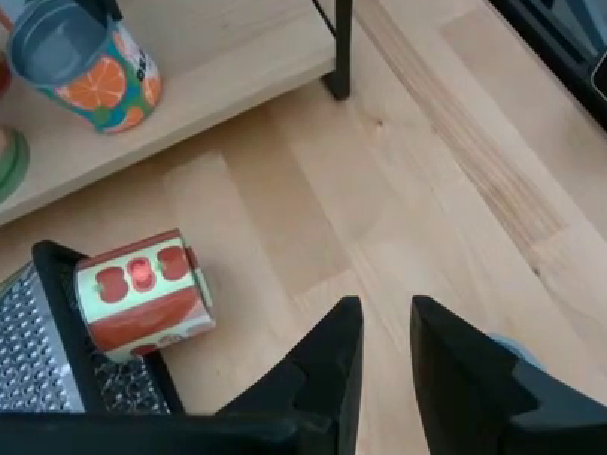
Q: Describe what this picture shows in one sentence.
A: A black two-fingered gripper hovers over a light wooden surface, with a cylinder decorated with apples resting on a metal grater at the left and an orange-patterned cup on a wooden shelf above.
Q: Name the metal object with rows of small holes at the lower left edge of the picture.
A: A grater
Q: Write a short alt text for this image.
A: Robot gripper above a wooden tabletop with a grater and fruit-patterned containers.
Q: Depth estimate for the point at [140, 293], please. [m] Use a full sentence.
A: The point at [140, 293] is at a depth of 0.259 meters.
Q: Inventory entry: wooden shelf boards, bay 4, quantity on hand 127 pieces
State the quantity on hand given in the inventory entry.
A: 127 pieces
